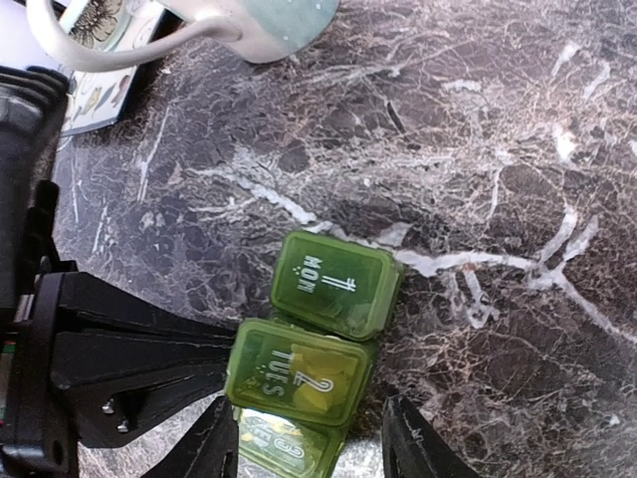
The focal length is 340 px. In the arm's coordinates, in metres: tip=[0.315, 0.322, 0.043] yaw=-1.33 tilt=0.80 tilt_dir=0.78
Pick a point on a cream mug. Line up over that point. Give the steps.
Cream mug: pixel (264, 30)
Going straight down, the gripper lands at: (316, 409)
Gap right in the picture ≈ -0.026 m
Gap up in the picture ≈ 0.161 m
Picture right, in the arm's axes = (cos(yaw), sin(yaw)) = (cos(-1.33), sin(-1.33)) = (0.238, -0.971)
Picture up, in the arm's axes = (-sin(yaw), cos(yaw)) = (0.971, 0.238)
Move = gap right × picture right + gap up × picture up = -0.026 × (0.238, -0.971) + 0.161 × (0.971, 0.238) = (0.150, 0.064) m
Goal = tip + move = (0.315, 0.322) + (0.150, 0.064) = (0.465, 0.386) m
Distance to move = √(0.150² + 0.064²) = 0.163 m
Lined up before moving (within 0.02 m)? 0.163 ≥ 0.02, so no
